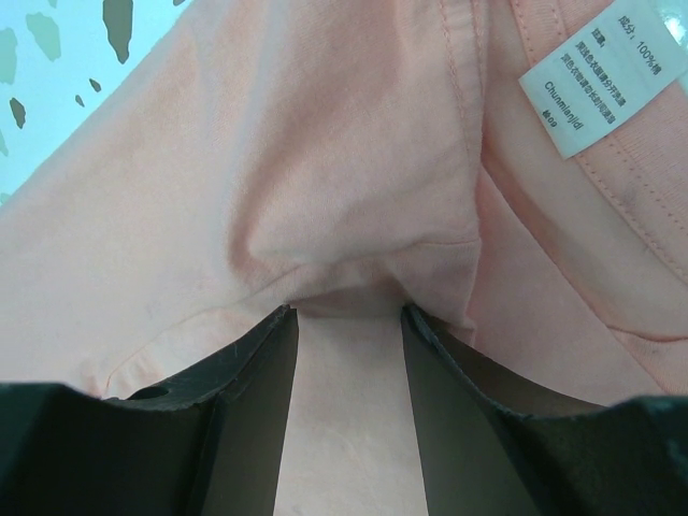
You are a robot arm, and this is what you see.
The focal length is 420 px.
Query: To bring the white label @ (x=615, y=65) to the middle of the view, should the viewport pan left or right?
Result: Right
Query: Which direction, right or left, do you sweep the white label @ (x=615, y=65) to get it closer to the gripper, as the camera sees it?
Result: Left
